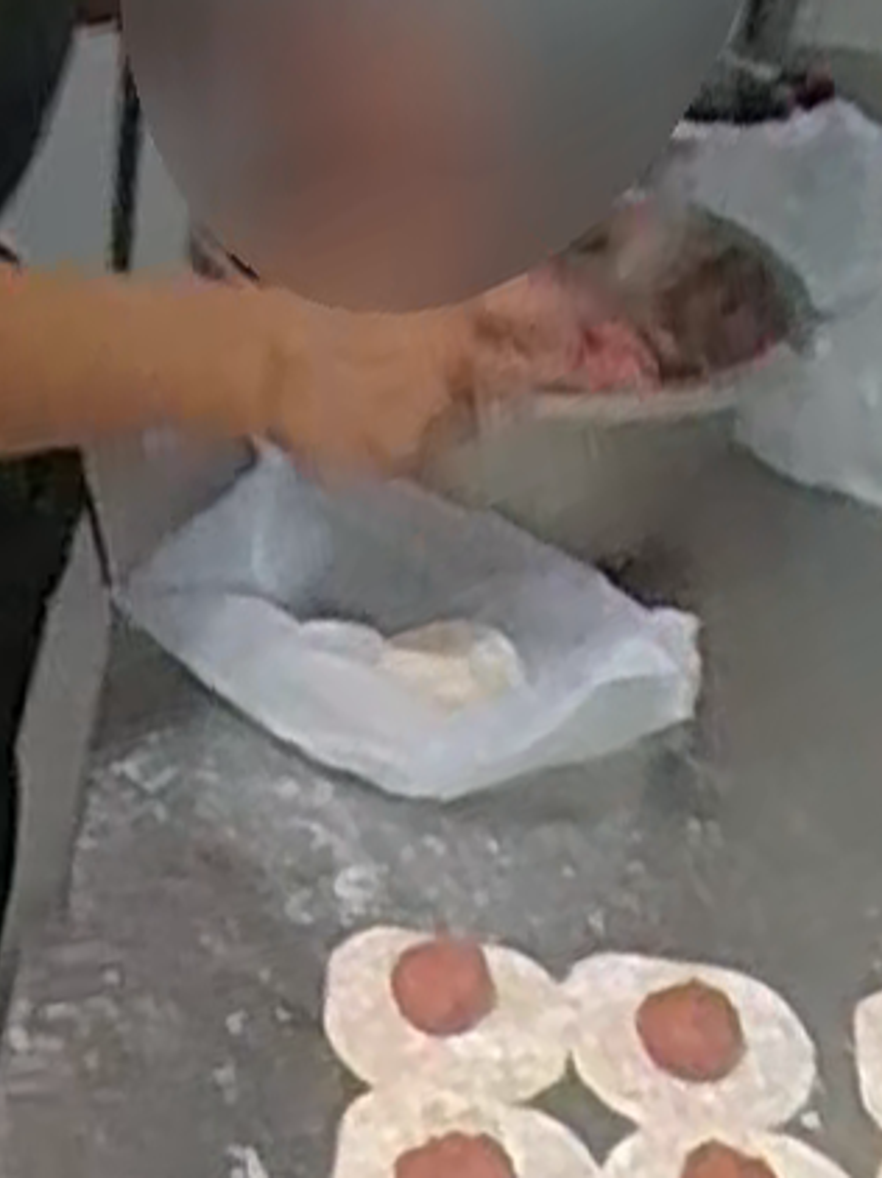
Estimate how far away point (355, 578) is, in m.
0.799
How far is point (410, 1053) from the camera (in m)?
0.711
